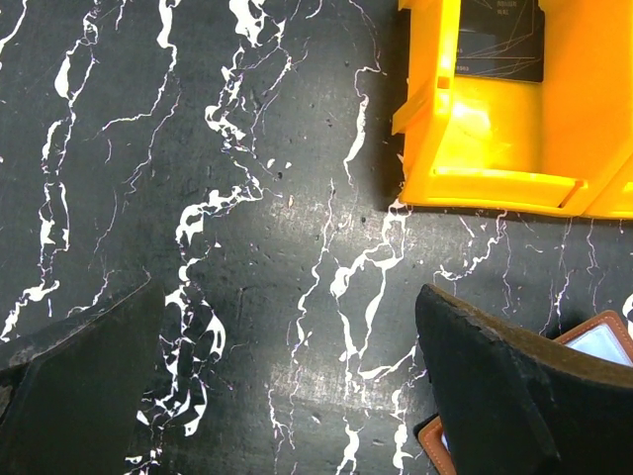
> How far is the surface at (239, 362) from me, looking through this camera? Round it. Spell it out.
twenty-eight centimetres
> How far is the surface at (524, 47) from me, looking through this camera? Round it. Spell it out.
thirty-two centimetres
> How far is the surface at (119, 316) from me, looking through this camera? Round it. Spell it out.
eleven centimetres
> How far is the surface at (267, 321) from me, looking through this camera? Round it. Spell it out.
twenty-eight centimetres
